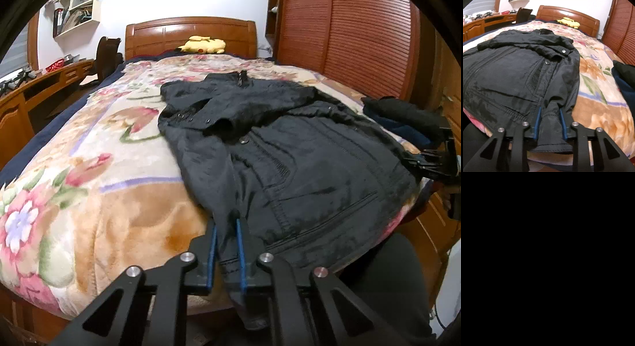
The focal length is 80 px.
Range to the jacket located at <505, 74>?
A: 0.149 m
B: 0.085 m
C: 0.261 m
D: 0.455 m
A: 0.149 m
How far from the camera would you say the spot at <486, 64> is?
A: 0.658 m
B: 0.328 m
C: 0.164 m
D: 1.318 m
C: 0.164 m
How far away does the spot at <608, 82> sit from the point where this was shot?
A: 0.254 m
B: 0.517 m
A: 0.254 m
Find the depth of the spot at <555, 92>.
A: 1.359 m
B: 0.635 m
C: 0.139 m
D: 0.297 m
C: 0.139 m
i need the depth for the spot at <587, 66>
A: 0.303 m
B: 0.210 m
A: 0.303 m
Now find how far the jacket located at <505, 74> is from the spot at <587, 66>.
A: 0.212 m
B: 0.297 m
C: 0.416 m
B: 0.297 m
